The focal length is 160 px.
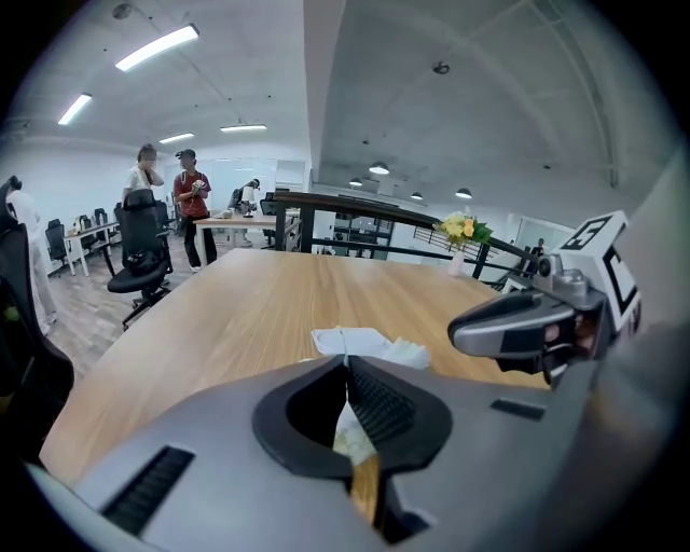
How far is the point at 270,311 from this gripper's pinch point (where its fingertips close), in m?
0.25

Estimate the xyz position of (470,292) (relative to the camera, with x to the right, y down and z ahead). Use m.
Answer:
(0.495, 0.067, 0.544)

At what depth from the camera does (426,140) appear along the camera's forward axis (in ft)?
11.10

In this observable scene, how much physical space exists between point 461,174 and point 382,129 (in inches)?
136.74

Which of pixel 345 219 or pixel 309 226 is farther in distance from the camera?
pixel 345 219

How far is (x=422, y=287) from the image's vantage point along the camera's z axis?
0.53 metres

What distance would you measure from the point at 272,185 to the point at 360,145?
3.01 metres

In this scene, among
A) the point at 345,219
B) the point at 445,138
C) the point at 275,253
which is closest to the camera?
the point at 275,253

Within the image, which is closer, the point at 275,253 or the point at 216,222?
the point at 275,253

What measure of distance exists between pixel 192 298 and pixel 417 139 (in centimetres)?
541.3

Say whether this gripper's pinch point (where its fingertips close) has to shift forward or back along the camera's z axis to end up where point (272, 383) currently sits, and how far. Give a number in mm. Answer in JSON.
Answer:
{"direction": "back", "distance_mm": 46}

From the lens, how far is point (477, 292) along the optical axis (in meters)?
0.56

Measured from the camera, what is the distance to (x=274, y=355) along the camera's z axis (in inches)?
8.26

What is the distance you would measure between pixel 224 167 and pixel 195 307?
5959mm

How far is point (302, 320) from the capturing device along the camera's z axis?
292 millimetres

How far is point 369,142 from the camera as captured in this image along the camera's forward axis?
158.51 inches

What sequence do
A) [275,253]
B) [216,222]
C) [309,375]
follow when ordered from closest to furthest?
[309,375] < [275,253] < [216,222]

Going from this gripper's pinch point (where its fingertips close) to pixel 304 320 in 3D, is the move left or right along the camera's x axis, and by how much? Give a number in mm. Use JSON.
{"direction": "left", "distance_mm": 81}

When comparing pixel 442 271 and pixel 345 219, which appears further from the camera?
pixel 345 219

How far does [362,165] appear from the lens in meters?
5.53

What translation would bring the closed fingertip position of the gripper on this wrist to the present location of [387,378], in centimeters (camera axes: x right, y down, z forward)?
(1.3, -0.3, -4.0)

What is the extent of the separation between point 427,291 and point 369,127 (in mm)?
4810

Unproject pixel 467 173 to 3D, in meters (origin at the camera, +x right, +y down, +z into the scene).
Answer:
(4.305, -3.595, 4.336)

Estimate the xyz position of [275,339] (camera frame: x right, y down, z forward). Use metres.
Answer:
(-0.109, 0.101, 0.239)

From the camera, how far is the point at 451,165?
13.851ft

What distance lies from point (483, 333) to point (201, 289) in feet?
1.66

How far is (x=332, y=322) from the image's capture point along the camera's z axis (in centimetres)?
29.8
